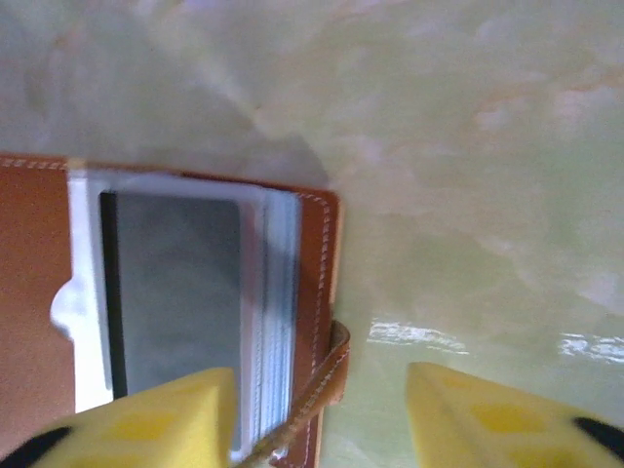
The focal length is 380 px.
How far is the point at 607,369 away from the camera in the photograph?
9.7 centimetres

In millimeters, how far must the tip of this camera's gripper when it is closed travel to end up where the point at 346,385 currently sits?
39

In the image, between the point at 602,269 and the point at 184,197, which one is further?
the point at 184,197

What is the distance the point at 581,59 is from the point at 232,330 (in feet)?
0.386

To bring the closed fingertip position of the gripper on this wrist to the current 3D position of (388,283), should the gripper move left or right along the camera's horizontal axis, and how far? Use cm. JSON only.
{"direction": "right", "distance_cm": 2.0}

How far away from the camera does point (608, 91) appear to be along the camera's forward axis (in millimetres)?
84

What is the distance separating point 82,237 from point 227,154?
0.062 metres

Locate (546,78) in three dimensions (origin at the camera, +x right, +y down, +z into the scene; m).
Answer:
(0.054, -0.036, 0.087)

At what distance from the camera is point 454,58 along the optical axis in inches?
3.68

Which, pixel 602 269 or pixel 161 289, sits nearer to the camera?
pixel 602 269

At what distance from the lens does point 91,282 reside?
0.456ft

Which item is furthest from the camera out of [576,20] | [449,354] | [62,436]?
[449,354]

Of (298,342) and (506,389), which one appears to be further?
(298,342)

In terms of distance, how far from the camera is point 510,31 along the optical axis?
88 millimetres

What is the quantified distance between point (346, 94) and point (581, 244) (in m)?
0.071

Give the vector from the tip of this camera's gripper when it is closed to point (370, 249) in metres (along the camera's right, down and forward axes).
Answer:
(0.015, -0.032, 0.020)

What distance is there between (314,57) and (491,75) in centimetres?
4.7

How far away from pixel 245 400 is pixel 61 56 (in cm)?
14.3

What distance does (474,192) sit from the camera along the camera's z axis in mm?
99

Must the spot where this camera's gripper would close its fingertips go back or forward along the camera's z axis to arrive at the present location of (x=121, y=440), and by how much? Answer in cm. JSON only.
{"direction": "back", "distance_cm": 3.0}

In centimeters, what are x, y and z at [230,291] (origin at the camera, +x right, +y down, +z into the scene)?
(-2.6, 1.8, 11.9)

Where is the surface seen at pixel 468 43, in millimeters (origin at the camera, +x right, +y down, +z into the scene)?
(37, -47, 92)

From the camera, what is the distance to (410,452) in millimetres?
125

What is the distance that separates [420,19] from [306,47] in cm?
3.1

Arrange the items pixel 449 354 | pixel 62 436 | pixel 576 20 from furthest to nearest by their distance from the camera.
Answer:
pixel 449 354, pixel 576 20, pixel 62 436

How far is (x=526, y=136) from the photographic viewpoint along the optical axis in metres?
0.092

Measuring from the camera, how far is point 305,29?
4.15 inches
